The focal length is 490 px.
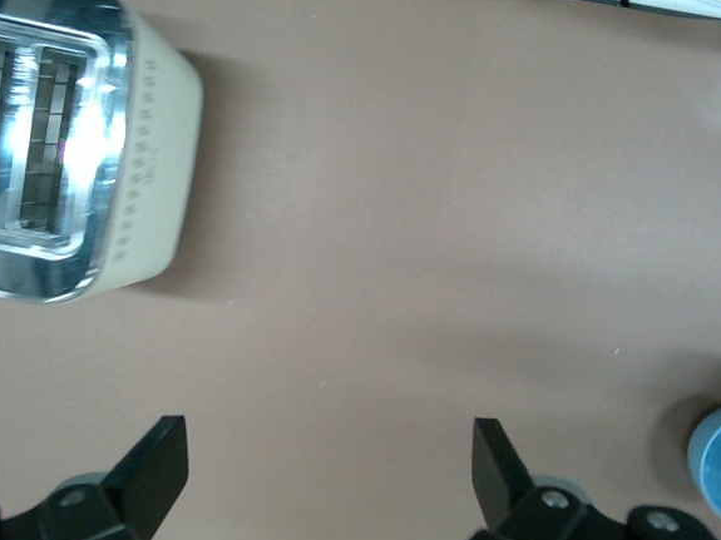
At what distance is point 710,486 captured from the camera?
1.744ft

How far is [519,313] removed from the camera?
55.4 centimetres

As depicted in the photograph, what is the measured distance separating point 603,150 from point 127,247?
0.499 m

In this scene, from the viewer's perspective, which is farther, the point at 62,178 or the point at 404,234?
the point at 404,234

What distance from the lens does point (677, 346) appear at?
1.827 ft

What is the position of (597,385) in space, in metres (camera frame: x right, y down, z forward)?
(0.274, 0.134, 0.562)

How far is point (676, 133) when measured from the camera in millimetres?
534

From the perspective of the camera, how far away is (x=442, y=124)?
0.534m

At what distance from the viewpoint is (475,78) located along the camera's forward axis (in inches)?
20.83

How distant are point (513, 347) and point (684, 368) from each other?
0.200 m

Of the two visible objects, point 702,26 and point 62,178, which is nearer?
point 62,178

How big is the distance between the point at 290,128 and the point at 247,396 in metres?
0.310

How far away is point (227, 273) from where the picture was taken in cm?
55.1

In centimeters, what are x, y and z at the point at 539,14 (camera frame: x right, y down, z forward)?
(19.5, -27.9, 52.2)

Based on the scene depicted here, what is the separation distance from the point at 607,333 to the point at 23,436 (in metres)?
0.693

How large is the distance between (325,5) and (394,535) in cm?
61.3

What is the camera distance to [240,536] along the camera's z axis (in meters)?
0.582

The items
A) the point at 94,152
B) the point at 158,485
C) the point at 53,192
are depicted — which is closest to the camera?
the point at 158,485

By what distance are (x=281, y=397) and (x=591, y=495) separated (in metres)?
0.383

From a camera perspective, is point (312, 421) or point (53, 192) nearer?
point (53, 192)

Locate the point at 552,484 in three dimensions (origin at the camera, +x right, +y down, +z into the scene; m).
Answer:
(0.226, 0.253, 0.573)

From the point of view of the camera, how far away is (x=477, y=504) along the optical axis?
0.576m

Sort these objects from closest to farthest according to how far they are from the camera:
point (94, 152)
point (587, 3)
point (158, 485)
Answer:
1. point (158, 485)
2. point (94, 152)
3. point (587, 3)
